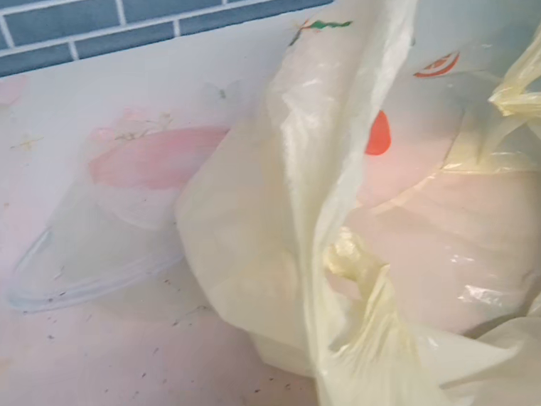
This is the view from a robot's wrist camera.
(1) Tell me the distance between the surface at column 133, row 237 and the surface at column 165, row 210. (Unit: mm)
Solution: 36 mm
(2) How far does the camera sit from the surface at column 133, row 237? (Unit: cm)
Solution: 37.6 cm
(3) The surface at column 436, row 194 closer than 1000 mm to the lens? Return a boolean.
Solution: true
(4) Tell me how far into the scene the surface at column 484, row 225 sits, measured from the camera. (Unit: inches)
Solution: 15.4 in
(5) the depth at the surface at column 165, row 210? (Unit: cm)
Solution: 39.5 cm
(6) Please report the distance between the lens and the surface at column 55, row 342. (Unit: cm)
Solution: 31.6 cm
